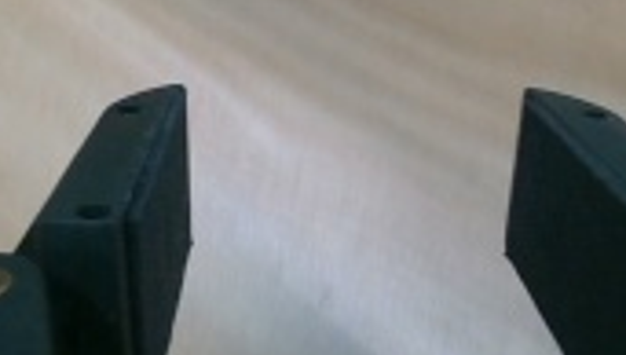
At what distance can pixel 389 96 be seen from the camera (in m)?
0.162

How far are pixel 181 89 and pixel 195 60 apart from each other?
2.51 inches

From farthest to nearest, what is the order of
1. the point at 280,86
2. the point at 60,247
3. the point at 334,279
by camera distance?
the point at 280,86 > the point at 334,279 > the point at 60,247

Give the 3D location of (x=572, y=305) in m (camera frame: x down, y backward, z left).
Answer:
(0.014, -0.091, -0.029)

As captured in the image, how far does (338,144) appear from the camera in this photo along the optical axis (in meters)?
0.155

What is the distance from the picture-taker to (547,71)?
0.169 meters

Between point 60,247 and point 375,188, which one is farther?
point 375,188

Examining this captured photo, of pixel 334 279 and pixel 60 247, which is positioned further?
pixel 334 279

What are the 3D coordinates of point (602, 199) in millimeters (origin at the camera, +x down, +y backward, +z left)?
(2, -84, -30)

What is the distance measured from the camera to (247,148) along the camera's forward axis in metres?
0.153

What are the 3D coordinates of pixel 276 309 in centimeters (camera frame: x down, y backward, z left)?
(2.2, -13.6, 0.6)

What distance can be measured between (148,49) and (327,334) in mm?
72

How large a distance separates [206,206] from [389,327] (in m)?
0.039

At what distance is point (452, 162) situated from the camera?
6.10 inches

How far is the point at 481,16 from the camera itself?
177 mm

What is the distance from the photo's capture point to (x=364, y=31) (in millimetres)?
172

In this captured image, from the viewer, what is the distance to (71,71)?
0.526ft

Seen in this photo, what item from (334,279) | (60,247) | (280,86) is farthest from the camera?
(280,86)

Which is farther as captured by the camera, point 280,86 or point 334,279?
point 280,86

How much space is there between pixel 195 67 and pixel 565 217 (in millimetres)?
93

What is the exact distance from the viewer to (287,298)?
0.137m

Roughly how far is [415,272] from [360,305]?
12 mm

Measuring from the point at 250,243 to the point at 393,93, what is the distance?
4.5cm
